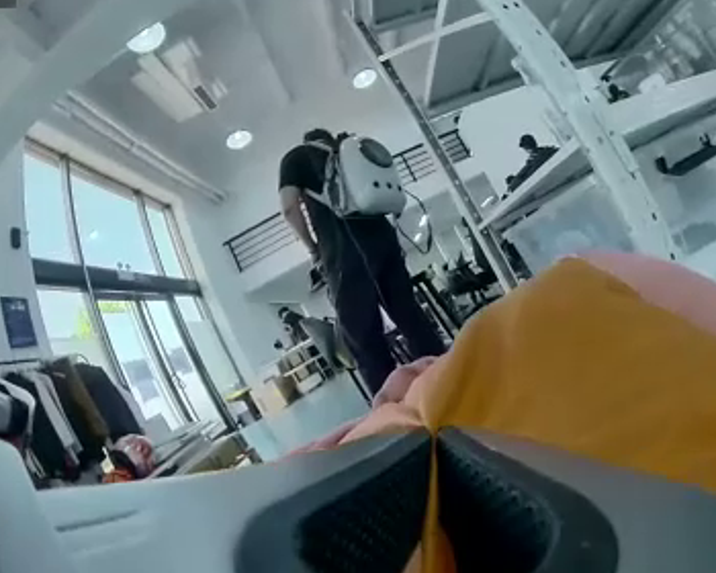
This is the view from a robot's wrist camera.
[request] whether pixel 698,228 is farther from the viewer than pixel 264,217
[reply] no
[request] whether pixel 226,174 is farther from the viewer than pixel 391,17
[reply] yes
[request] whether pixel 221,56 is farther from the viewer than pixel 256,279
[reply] no
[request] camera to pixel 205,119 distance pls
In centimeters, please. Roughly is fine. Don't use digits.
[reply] five hundred four centimetres
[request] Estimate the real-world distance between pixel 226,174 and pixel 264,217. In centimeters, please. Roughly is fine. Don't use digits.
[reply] one hundred twenty-seven centimetres
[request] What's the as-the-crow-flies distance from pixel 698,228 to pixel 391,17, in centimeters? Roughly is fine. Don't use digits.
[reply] one hundred nineteen centimetres
